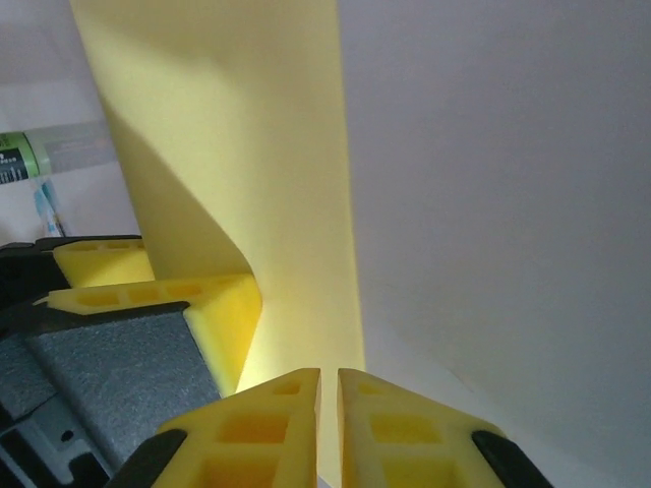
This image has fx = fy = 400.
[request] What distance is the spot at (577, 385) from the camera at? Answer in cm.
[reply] It's about 7 centimetres away.
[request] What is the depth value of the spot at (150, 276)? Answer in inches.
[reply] That's 6 inches.
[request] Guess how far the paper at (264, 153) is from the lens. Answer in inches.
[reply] Approximately 5 inches.
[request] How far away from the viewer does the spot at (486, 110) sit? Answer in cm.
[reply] Roughly 7 centimetres.
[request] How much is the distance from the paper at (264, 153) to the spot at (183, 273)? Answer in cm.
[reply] Roughly 6 centimetres in a straight line.
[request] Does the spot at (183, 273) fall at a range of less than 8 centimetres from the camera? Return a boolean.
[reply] false
